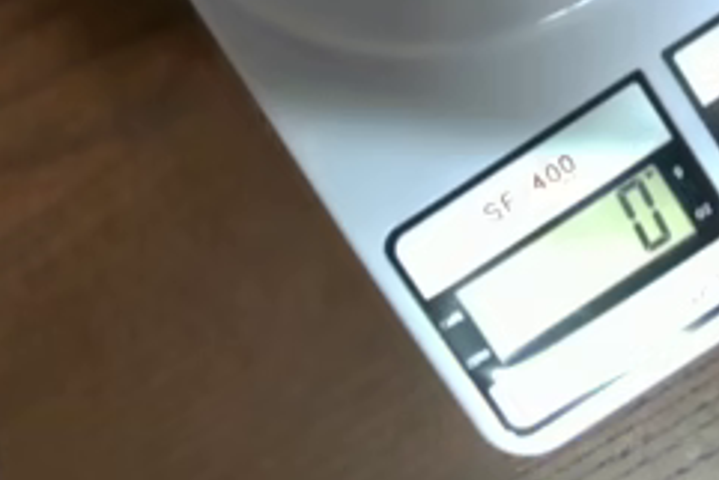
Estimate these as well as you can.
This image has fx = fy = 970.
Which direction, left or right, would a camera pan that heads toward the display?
Right

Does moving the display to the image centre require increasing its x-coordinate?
No

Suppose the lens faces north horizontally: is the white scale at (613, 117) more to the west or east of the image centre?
East

